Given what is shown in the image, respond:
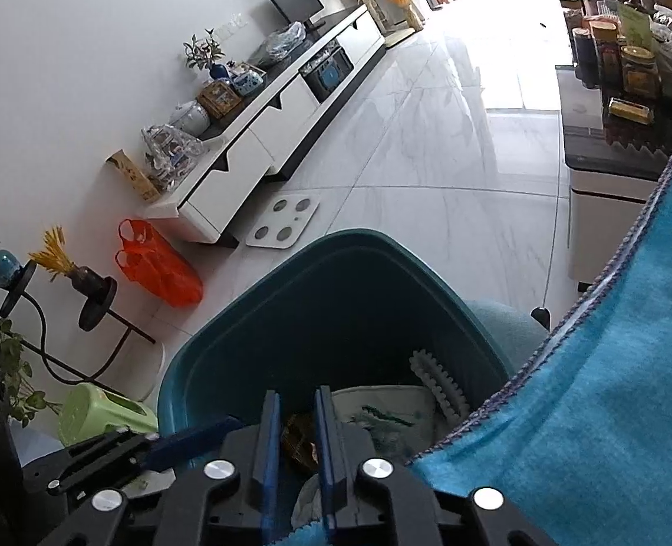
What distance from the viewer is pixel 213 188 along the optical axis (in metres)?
1.223

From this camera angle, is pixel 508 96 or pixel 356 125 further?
pixel 356 125

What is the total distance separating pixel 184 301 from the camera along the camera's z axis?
1215 mm

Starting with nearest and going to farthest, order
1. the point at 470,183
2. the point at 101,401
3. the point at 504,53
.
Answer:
the point at 101,401, the point at 470,183, the point at 504,53

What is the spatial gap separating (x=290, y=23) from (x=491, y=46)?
1.058m

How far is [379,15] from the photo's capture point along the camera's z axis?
76.71 inches

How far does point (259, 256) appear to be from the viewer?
1237 millimetres

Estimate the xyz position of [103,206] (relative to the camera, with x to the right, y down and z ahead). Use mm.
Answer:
(-846, -269, 1131)

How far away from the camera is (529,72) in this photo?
124.4 cm

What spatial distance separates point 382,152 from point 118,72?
3.530 feet

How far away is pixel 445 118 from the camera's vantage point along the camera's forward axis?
50.09 inches

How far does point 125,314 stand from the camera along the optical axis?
1.231m

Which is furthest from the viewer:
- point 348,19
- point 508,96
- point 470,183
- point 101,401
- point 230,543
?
point 348,19

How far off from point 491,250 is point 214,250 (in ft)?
3.369

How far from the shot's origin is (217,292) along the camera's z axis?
1.223 m

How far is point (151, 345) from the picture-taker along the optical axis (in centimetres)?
121.9

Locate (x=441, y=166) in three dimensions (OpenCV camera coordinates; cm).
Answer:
(34.7, -34.9, 111.6)

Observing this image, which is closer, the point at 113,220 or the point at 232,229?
the point at 113,220

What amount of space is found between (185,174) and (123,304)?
1.808 feet

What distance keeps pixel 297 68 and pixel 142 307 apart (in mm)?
1232

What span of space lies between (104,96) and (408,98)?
1.260 metres

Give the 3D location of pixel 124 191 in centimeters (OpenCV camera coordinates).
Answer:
(-78.9, -33.2, 119.1)

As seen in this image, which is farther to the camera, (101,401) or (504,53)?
(504,53)
